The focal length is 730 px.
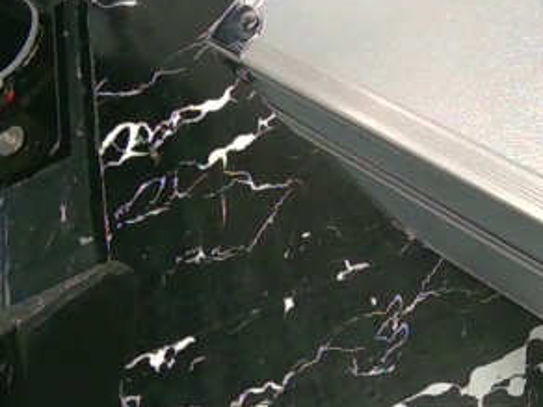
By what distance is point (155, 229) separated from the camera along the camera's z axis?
15.89 inches

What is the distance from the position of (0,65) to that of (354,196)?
26.6cm

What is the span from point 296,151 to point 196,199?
6.1 centimetres

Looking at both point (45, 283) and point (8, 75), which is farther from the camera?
point (8, 75)

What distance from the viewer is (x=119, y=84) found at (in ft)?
1.513

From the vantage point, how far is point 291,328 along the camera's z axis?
341 millimetres

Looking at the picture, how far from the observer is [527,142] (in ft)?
0.485

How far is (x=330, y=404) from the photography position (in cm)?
31.7

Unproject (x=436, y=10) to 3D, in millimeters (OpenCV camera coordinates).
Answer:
(39, -46, 168)

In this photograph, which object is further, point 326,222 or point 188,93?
point 188,93

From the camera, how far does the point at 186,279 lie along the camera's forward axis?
381 millimetres

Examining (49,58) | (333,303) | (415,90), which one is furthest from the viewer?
(49,58)

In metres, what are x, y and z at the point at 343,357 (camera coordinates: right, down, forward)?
(0.032, 0.068, 0.322)

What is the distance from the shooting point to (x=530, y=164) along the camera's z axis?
146mm

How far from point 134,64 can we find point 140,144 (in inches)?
2.30

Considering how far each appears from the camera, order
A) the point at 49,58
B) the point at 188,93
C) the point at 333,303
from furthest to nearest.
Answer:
the point at 49,58 → the point at 188,93 → the point at 333,303

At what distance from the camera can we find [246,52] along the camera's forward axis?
7.45 inches

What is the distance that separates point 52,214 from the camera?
1.477 feet

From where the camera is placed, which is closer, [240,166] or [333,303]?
[333,303]

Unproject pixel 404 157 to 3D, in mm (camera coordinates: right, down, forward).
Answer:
(31, -11, 167)

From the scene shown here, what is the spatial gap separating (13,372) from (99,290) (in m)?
0.032

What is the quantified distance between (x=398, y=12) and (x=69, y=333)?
0.105 meters

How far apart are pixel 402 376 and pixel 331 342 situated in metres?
0.037
